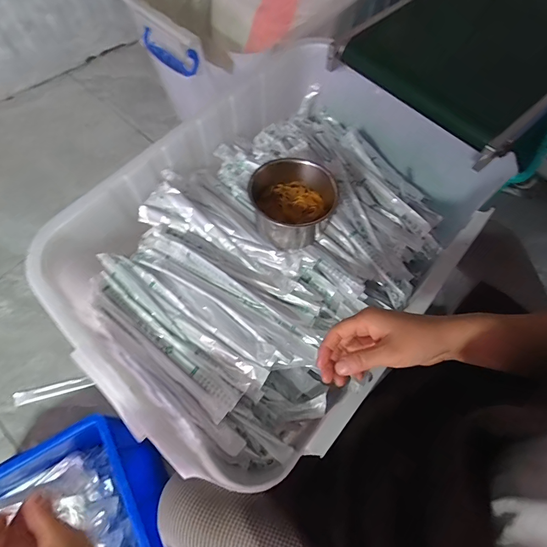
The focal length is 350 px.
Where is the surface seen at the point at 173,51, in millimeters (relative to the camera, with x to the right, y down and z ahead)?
(-223, -493, 783)

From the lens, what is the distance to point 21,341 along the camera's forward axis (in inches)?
34.97

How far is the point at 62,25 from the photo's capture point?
111.1cm

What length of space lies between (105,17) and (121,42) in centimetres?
13.4

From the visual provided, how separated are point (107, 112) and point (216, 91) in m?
0.596

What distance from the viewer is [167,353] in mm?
523

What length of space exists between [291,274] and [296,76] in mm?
483

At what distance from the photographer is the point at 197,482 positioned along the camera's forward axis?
41.3cm

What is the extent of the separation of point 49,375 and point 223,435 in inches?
23.74

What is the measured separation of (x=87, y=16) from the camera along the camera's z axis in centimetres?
112.9

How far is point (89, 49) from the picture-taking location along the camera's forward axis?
122.0 centimetres

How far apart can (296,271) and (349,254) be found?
3.50 inches

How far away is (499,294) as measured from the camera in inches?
19.94

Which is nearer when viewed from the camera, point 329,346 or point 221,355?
point 329,346

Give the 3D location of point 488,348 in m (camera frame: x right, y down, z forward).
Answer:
(0.194, 0.068, 0.318)

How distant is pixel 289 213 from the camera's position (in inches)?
21.69

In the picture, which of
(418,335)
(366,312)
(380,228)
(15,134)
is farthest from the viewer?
(15,134)

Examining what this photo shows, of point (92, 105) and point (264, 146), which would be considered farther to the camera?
point (92, 105)

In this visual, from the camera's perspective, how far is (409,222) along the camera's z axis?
616 millimetres

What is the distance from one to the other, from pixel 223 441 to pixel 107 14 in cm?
135.3

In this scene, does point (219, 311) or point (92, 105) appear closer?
point (219, 311)

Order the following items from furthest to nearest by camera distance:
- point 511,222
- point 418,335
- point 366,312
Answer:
point 511,222
point 366,312
point 418,335

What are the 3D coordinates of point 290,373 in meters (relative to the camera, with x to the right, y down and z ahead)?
(0.027, 0.154, 0.542)
